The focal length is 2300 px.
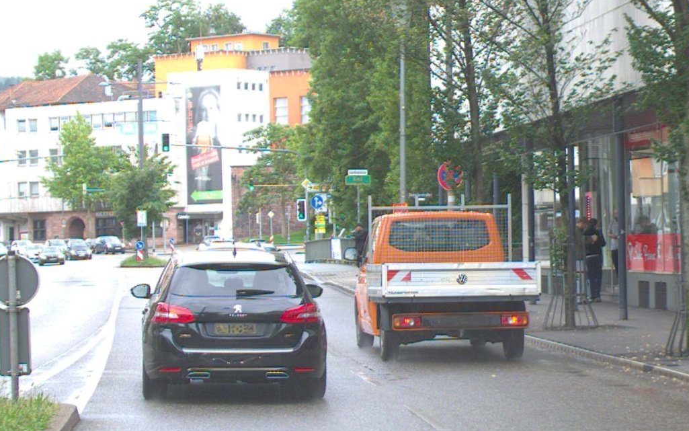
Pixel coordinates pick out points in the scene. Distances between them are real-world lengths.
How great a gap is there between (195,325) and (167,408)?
83cm

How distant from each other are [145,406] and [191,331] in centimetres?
81

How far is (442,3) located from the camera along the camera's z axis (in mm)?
43079

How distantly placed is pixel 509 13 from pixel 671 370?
61.6 feet

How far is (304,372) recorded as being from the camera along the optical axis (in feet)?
69.1

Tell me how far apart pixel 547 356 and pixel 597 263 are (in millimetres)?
14196

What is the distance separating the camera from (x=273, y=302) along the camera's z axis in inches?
830

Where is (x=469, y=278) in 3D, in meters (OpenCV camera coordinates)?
(1.53, 0.77, 28.20)

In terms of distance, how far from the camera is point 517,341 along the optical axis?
96.7 ft

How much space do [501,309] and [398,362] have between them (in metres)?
2.23

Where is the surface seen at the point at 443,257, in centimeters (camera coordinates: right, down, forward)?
(131, 54, 3041)

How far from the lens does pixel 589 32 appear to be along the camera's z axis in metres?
42.0

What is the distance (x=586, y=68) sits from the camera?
36.7 meters

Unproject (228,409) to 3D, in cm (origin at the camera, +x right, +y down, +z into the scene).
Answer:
(-106, 177, 2114)

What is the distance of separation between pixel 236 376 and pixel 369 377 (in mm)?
5212

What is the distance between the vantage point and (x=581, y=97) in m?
36.2

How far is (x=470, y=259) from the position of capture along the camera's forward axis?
3044cm

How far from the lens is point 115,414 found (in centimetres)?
2022
